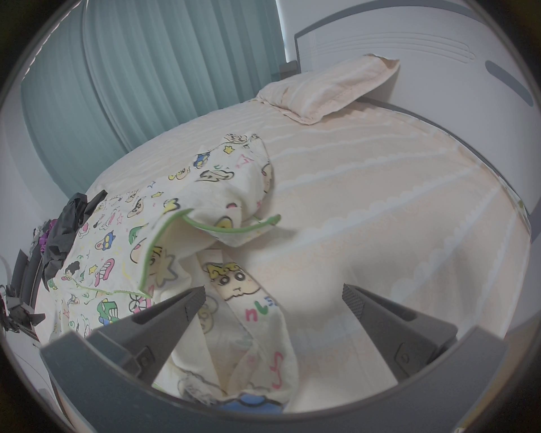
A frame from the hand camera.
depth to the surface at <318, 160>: 207 millimeters.
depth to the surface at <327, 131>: 280 millimeters.
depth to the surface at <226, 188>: 105 millimeters.
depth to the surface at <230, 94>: 1070 millimeters.
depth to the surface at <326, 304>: 92 millimeters.
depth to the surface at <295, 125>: 324 millimeters.
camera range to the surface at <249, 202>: 129 millimeters.
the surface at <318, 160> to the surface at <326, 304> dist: 190 millimeters.
